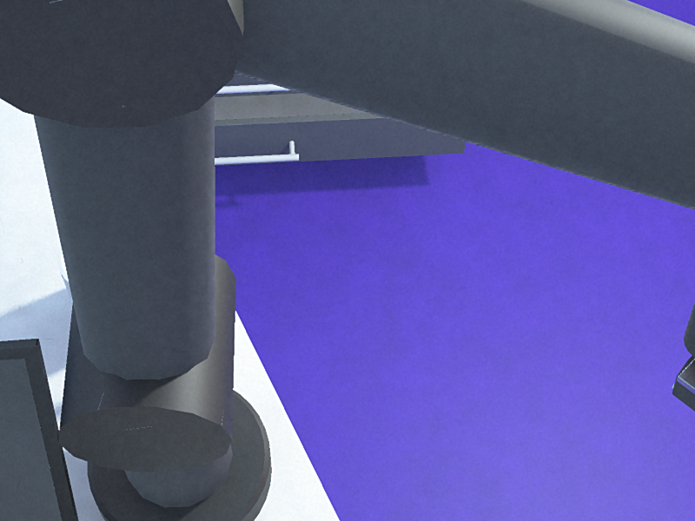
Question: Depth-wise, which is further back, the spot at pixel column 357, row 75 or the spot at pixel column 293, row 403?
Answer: the spot at pixel column 293, row 403

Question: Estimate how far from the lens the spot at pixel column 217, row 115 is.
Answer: 206 cm

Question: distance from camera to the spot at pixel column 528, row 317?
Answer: 204 cm

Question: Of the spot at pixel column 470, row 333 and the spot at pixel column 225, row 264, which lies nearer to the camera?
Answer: the spot at pixel column 225, row 264

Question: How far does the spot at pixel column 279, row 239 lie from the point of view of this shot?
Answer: 211 cm

